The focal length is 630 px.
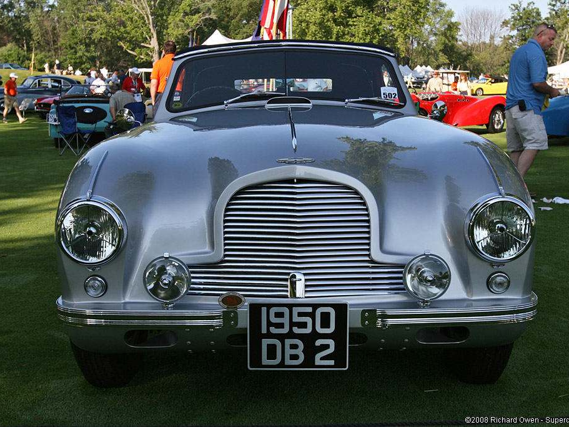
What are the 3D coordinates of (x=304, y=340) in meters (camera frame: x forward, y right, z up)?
(2.37, 0.08, -0.48)

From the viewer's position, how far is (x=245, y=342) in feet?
8.10

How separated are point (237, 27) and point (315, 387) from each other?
7723 cm

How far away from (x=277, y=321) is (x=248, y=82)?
6.72 ft

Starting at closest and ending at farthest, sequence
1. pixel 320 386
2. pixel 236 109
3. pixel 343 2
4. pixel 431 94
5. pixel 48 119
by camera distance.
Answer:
pixel 320 386, pixel 236 109, pixel 48 119, pixel 431 94, pixel 343 2

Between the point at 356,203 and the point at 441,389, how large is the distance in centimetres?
107

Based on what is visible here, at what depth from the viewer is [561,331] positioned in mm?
3606

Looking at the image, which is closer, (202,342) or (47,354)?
(202,342)

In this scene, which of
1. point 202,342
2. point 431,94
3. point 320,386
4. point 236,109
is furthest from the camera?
point 431,94

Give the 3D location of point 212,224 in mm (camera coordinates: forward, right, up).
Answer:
(2466, -284, -42)

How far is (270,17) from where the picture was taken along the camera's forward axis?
10.2m

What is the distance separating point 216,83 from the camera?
13.1 ft

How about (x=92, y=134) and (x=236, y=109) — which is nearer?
(x=236, y=109)

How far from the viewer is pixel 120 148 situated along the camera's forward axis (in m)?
2.81

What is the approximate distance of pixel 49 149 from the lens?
1399cm

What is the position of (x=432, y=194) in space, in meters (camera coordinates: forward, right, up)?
(2.55, 0.60, 0.08)

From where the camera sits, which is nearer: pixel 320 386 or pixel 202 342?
pixel 202 342

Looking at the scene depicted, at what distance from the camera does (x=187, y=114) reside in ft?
12.4

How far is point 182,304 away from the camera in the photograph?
2.40m

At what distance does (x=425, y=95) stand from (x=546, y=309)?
18.2 m

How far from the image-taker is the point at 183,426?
257 cm

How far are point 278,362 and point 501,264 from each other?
3.12 ft

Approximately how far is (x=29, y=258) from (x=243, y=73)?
2.53 m
